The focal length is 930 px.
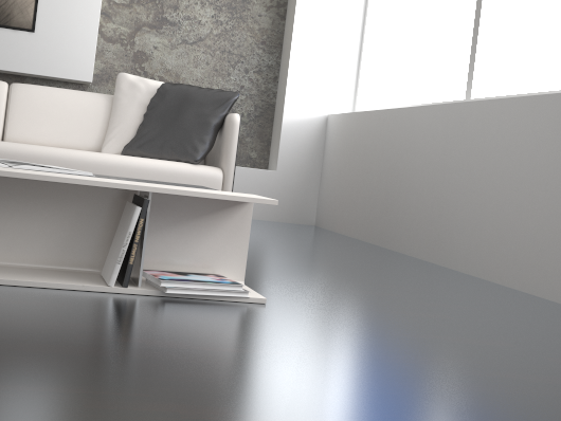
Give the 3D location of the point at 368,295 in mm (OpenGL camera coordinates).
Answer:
(314, -301, -3312)

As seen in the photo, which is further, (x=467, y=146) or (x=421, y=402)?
(x=467, y=146)

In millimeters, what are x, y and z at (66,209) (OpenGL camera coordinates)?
(-665, 3, -2913)

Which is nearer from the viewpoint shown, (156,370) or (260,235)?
(156,370)

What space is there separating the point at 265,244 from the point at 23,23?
2.85 metres

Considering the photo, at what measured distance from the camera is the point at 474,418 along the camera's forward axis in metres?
1.71

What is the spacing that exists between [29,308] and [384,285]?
5.71ft

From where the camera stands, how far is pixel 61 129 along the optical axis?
4.95 meters

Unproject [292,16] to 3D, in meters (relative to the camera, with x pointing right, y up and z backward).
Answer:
(0.09, 1.50, -7.15)

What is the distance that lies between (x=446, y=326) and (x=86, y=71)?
459 centimetres

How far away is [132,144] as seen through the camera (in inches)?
191

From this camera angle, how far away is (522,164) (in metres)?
4.17

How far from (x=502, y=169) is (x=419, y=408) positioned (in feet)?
9.15

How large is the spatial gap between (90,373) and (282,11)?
5.95m

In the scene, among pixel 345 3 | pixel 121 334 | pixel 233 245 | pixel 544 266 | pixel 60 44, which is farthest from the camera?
pixel 345 3

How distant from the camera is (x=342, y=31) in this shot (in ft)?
23.6

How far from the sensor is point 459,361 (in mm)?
2256

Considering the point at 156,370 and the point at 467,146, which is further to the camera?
the point at 467,146

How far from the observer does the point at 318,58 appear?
7.16 m

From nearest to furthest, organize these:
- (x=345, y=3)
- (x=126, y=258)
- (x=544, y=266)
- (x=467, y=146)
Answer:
(x=126, y=258), (x=544, y=266), (x=467, y=146), (x=345, y=3)

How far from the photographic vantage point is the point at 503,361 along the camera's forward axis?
232cm

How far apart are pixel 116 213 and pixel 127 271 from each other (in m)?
0.32

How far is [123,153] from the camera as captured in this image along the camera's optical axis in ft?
16.0
